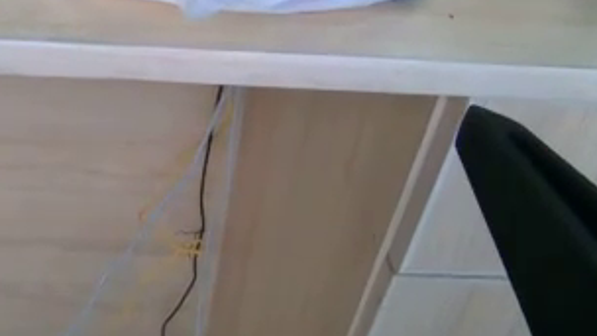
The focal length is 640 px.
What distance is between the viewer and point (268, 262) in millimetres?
707

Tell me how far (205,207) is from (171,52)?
2.161ft

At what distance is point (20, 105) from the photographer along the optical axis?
815 mm

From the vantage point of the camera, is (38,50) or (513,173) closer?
(513,173)

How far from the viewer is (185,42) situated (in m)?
0.307

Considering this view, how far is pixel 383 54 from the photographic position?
0.328 meters

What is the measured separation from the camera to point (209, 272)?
1.039m

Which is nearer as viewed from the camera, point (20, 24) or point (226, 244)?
point (20, 24)

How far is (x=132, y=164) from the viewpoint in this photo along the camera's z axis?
902 millimetres

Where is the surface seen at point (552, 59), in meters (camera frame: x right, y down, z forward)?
(0.124, -0.054, 0.352)

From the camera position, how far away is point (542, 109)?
364 mm

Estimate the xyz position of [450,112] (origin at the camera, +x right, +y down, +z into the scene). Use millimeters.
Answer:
(77, -29, 360)

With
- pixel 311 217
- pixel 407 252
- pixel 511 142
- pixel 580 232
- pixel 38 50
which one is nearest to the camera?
pixel 580 232

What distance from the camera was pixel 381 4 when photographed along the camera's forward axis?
0.370 metres

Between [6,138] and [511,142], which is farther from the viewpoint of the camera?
[6,138]

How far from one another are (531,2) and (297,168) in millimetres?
262

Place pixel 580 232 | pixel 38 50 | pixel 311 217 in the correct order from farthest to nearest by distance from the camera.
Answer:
pixel 311 217 → pixel 38 50 → pixel 580 232

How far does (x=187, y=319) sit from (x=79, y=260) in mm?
221

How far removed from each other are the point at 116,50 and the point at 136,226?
2.349 feet

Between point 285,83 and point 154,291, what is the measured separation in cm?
81.2

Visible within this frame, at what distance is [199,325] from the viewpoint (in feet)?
3.687

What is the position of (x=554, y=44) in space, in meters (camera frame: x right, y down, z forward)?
(0.130, -0.065, 0.367)

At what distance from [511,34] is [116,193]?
690mm
